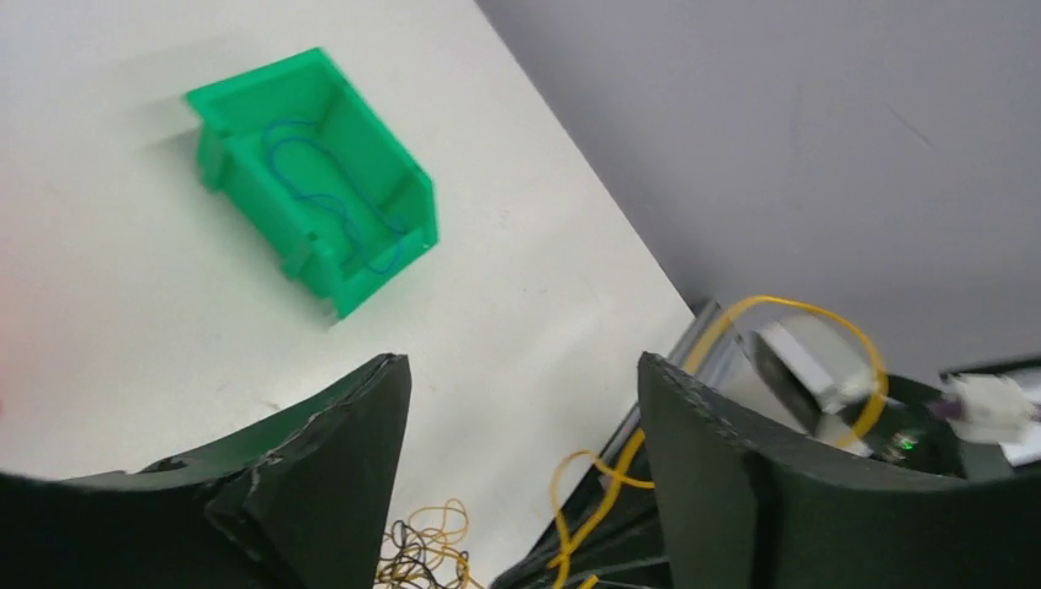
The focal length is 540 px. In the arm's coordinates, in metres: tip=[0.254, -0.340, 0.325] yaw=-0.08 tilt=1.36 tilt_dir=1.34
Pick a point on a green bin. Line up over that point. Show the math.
Green bin: pixel (356, 276)
Where the gripper would land: (282, 475)
Offset right in the picture: about 0.018 m
Offset up in the picture: about 0.144 m
Picture right, in the arm's axes = (cos(yaw), sin(yaw)) = (cos(-0.08), sin(-0.08)) = (0.997, -0.080)
Picture up, in the arm's axes = (-sin(yaw), cos(yaw)) = (0.080, 0.997)
Move = offset right * picture right + offset up * picture up = 0.018 * (0.997, -0.080) + 0.144 * (0.080, 0.997) = (0.029, 0.142) m
Target = tip + move = (0.254, -0.340) + (0.029, 0.142) = (0.283, -0.198) m
Distance to move = sqrt(0.029^2 + 0.142^2) = 0.145 m
Lined up to begin with (within 0.02 m)? 0.145 >= 0.02, so no
